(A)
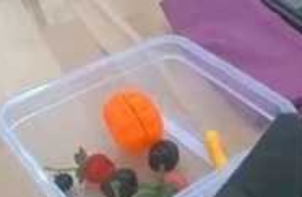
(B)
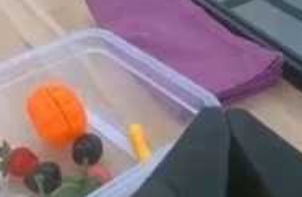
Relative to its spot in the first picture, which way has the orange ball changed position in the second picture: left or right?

left

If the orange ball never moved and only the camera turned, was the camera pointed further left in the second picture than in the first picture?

no

